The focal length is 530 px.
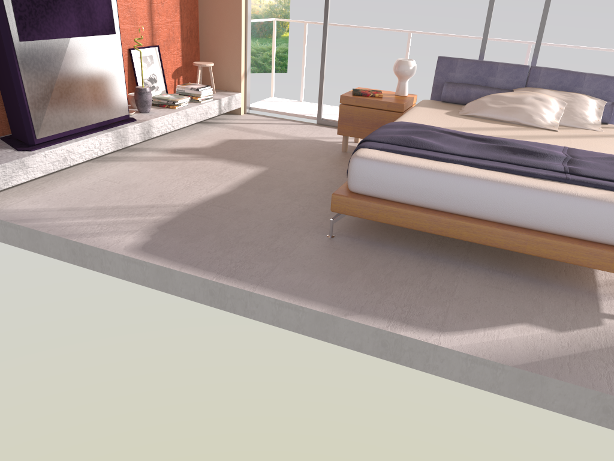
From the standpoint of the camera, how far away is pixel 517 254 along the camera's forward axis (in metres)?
3.46

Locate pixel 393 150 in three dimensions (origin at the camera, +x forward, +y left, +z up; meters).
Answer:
(3.41, -0.55, 0.51)

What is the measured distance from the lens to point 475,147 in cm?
352

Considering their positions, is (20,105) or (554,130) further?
(554,130)

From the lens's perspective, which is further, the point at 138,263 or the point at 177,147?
the point at 177,147

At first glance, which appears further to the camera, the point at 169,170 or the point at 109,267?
the point at 169,170

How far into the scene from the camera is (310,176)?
4617mm

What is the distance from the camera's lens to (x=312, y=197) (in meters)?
4.17

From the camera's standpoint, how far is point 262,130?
594 cm

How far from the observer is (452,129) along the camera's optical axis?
3996 millimetres

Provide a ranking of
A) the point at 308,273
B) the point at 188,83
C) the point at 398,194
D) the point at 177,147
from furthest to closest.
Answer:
the point at 188,83 > the point at 177,147 > the point at 398,194 > the point at 308,273

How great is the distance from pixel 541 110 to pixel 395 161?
6.09 feet

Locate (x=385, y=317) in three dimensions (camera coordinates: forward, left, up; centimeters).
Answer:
(271, -40, -44)

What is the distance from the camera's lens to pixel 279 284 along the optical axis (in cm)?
295

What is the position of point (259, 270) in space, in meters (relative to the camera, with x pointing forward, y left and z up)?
(3.08, 0.28, -0.23)

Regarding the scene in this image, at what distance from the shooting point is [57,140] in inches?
165

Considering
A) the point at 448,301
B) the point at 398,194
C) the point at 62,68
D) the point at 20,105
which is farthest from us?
the point at 62,68

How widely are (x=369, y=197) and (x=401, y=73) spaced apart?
222 cm

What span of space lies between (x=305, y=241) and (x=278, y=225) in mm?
281

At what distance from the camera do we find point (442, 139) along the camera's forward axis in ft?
12.0

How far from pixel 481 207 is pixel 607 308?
87 centimetres

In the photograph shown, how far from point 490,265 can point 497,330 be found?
2.35ft

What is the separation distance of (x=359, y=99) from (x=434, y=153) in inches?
72.7
